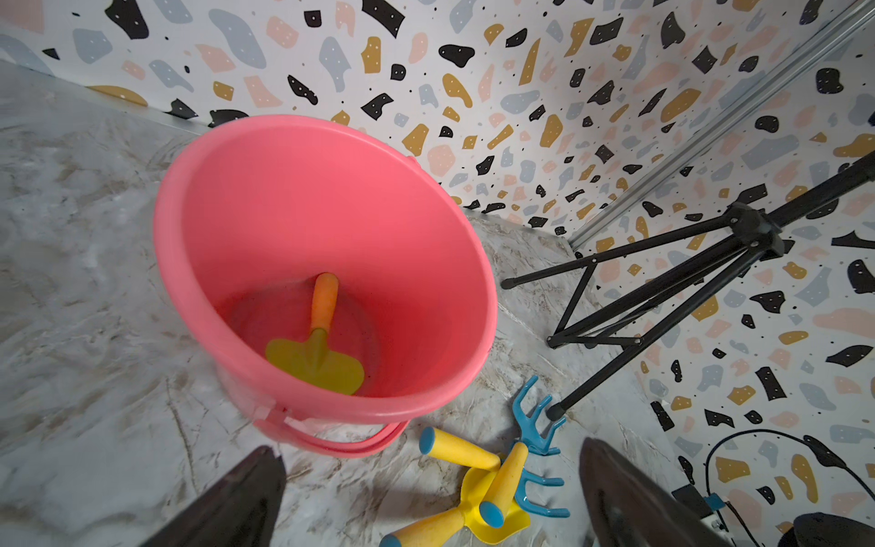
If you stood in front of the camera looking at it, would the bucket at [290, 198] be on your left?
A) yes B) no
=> B)
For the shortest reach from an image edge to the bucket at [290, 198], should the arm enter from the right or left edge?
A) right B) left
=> B)
